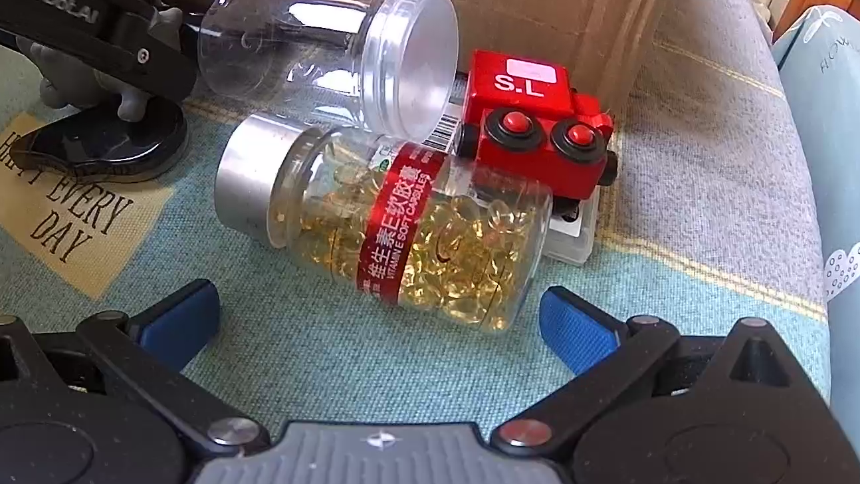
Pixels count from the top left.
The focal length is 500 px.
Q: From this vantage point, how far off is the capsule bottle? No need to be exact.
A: 13 centimetres
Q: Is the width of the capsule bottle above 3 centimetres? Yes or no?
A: yes
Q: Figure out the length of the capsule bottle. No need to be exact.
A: 9 centimetres
